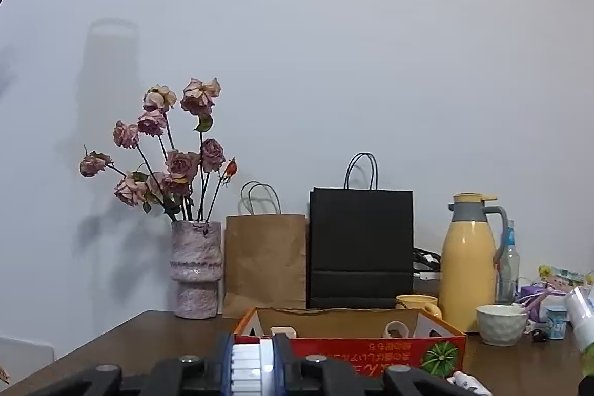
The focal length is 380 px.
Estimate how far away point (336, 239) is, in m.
0.891
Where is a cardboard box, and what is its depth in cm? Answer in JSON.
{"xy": [313, 328], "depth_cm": 70.8}
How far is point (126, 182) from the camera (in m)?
0.813
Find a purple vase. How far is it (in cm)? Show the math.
Location: (194, 240)
Edge pixels: (170, 269), (222, 269)
Apparent size = 222 − 170 = 52 px
Physical size ≈ 12.5 cm
Distance = focal length × physical size ÷ apparent size = 380 × 12.5 ÷ 52 = 91.3 cm
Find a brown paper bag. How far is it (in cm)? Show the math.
Location: (265, 247)
Edge pixels: (224, 249), (305, 251)
Apparent size = √((305 − 224)² + (251 − 249)²) = 81 px
Physical size ≈ 20.7 cm
Distance = focal length × physical size ÷ apparent size = 380 × 20.7 ÷ 81 = 97.1 cm
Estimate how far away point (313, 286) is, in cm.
89.5
